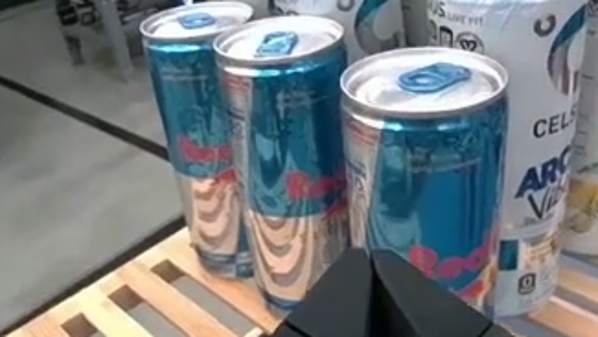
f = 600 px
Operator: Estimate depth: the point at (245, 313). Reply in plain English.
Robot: About 29.9 cm.
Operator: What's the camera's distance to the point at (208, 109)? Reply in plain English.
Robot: Estimated at 26.9 cm.
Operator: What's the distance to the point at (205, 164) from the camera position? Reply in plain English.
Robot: Looks like 28.4 cm.
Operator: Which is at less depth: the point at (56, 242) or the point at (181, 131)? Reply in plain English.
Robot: Looks like the point at (181, 131).
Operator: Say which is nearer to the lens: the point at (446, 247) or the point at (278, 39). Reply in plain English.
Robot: Pretty sure it's the point at (446, 247).
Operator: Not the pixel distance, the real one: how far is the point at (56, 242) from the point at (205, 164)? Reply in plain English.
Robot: Just about 201.3 cm.
